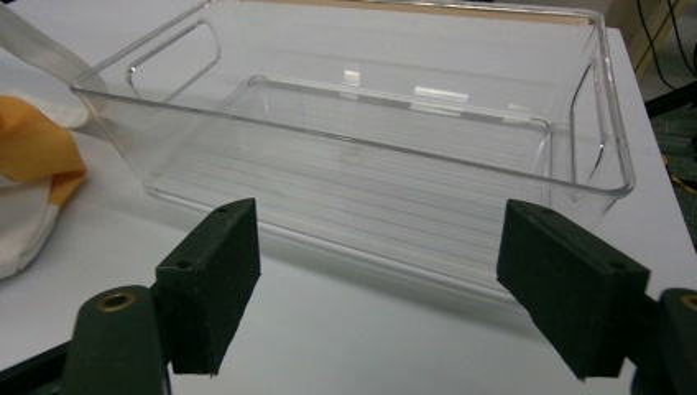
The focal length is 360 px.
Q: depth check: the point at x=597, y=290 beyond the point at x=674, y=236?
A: no
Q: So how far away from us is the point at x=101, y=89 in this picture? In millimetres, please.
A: 200 mm
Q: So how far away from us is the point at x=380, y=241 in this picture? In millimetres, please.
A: 195 mm
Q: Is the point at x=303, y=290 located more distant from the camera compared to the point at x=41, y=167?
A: no
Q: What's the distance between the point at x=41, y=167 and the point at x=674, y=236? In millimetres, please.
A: 361 mm
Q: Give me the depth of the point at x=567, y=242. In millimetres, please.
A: 74 mm
